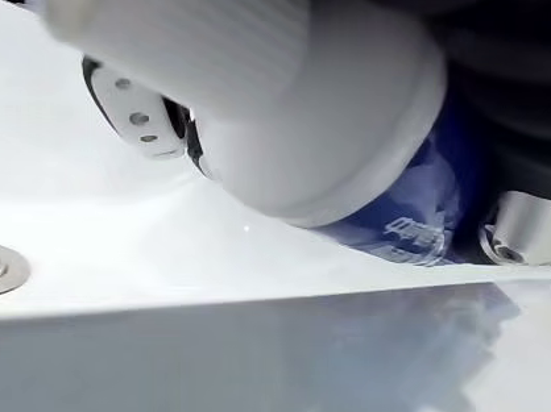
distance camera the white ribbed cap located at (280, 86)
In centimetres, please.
6.7 cm
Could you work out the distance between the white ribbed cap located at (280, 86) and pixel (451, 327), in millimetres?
193 mm
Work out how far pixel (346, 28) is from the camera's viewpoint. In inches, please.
2.5 in
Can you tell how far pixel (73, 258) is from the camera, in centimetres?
21.1 cm
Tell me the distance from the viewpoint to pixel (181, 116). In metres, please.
0.110 m
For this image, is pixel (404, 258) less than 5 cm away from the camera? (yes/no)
no
